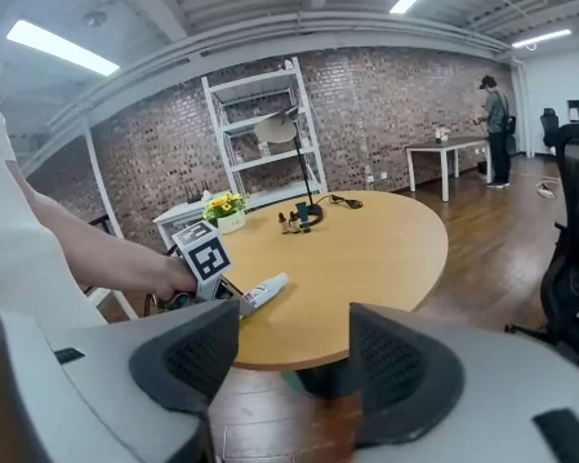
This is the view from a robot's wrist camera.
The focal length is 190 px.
what is distance of the spot at pixel (277, 186) to the camera
Reply in plain English.
=> The distance from the camera to the spot at pixel (277, 186) is 2.69 meters.
the spot at pixel (187, 218) or the white bottle located at (262, 292) nearer to camera
Reply in plain English.
=> Out of the spot at pixel (187, 218) and the white bottle located at (262, 292), closest to the camera is the white bottle located at (262, 292).
Work out how far the spot at pixel (285, 165) is from the camera's viewpoint. Reply in plain English.
=> The depth at the spot at pixel (285, 165) is 2.60 meters.
